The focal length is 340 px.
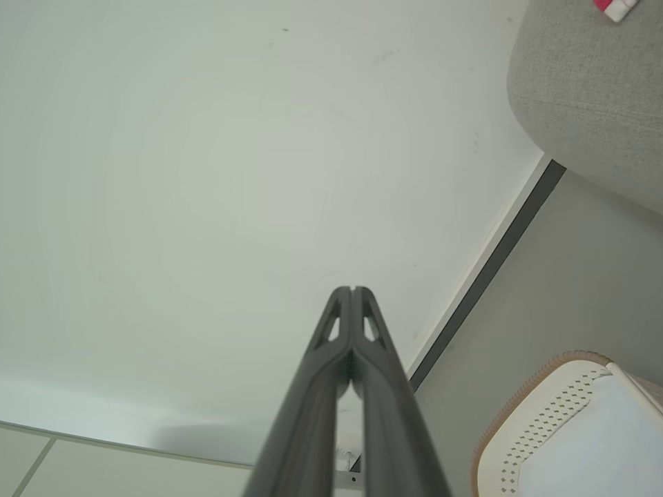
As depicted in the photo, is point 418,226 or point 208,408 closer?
point 418,226

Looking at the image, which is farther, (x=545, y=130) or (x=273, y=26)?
(x=273, y=26)

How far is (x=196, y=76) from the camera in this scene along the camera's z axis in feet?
1.945

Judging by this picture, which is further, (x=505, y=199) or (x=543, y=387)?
(x=505, y=199)

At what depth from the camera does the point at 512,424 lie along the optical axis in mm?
461

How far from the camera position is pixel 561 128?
0.983ft

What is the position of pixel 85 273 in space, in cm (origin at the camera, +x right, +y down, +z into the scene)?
(-54.0, 5.6, 76.7)

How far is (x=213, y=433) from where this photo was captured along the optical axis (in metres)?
1.062

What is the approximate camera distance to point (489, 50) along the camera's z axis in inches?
22.53

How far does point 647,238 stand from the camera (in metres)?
0.469

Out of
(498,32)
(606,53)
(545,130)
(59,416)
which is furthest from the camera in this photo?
(59,416)

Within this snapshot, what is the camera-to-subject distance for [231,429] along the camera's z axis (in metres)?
1.058

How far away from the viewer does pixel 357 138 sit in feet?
2.101

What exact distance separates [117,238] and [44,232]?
14.2cm

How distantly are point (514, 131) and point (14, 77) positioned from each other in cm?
87.1

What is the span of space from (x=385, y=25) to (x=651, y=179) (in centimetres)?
47.6

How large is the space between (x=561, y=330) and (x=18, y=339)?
48.33 inches

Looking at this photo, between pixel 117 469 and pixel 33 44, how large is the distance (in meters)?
0.881

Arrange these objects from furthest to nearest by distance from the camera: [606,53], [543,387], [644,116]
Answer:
[543,387] → [606,53] → [644,116]

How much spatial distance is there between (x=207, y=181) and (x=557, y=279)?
697mm

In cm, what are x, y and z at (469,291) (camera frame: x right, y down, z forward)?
(33.5, 10.4, 80.0)

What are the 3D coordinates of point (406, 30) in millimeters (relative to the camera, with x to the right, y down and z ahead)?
(121, -353, 560)

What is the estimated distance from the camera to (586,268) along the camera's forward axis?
0.556 meters
